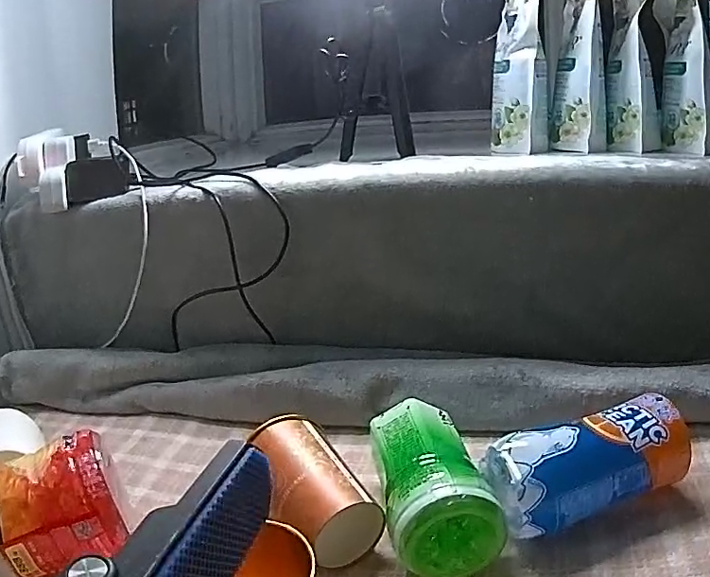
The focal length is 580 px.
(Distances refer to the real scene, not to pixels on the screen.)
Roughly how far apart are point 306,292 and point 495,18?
88.3cm

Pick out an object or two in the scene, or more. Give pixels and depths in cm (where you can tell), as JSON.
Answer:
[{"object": "blue bottle", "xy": [590, 468], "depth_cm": 29.6}, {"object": "green bottle", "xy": [439, 492], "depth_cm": 28.4}, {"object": "grey rolled blanket", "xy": [410, 374], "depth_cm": 45.4}, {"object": "white cup", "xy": [4, 435]}, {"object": "red-orange noodle cup", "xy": [51, 506], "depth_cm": 30.6}]

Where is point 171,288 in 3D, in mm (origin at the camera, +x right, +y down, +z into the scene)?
(-175, 0, 534)

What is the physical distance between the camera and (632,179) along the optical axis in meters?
0.40

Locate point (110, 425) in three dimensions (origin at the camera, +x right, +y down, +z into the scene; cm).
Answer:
(-24.0, 12.6, 51.3)

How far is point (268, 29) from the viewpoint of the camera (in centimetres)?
122.1

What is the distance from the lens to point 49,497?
0.31 meters

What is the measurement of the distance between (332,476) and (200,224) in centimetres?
27.0

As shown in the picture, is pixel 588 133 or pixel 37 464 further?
pixel 588 133

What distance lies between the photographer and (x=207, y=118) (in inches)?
48.06

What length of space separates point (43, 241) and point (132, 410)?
0.684 feet

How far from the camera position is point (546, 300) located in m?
0.45

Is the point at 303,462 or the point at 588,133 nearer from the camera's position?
the point at 303,462

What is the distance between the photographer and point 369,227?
1.527ft

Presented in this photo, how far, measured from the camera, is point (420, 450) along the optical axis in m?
0.33

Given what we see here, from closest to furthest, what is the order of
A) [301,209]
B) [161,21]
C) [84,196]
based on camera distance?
1. [301,209]
2. [84,196]
3. [161,21]

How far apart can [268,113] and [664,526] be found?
1191 millimetres

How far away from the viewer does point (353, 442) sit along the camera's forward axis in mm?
451
